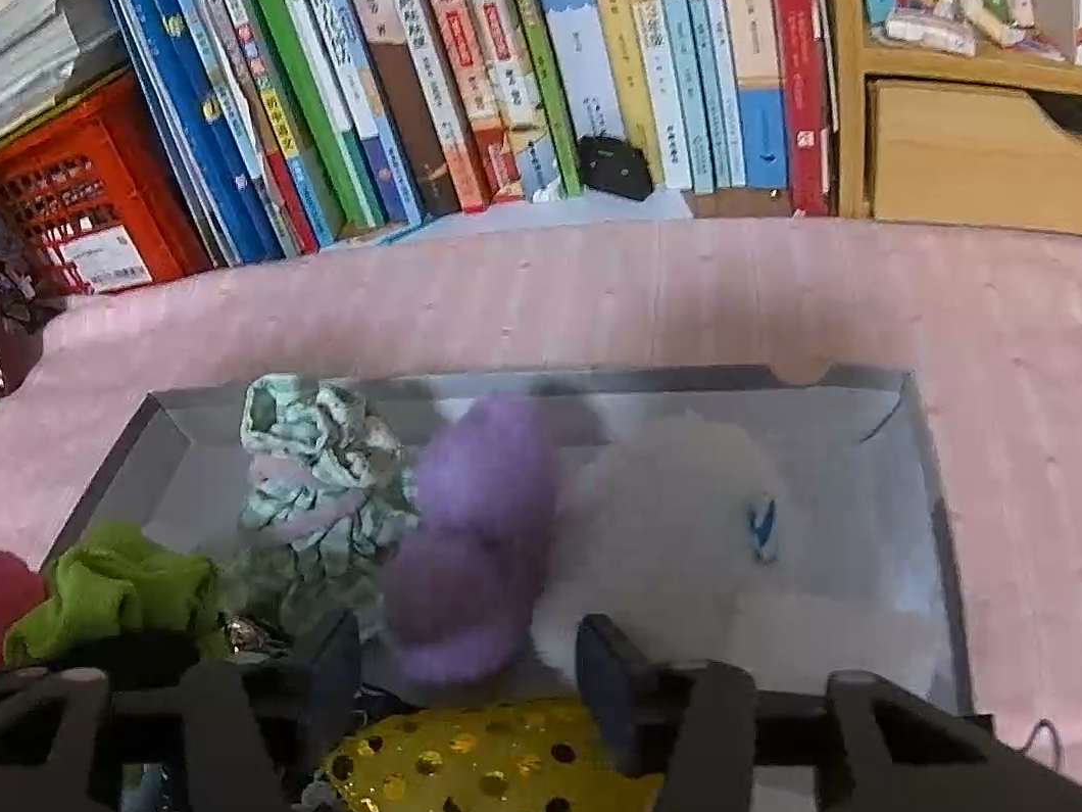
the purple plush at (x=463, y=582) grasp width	0.033 meters
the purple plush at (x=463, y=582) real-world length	0.076 meters
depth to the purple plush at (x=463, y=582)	0.179 meters
